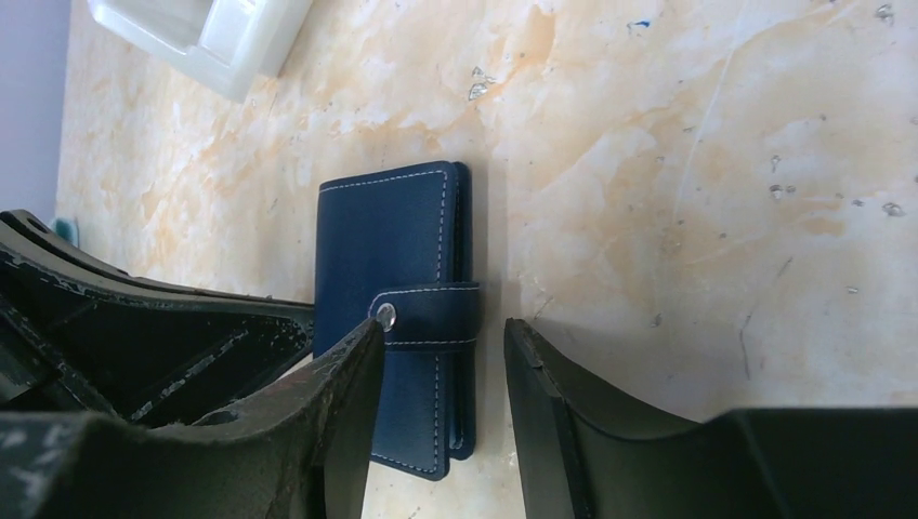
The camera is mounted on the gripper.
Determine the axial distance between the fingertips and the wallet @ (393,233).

Something like 3.7 cm.

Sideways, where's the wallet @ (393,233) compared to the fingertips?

Close to 2.0 cm to the left.

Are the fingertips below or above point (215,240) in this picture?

The fingertips appear below point (215,240) in the picture.

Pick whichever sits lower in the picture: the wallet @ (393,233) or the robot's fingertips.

In the picture, the robot's fingertips appear lower than the wallet @ (393,233).

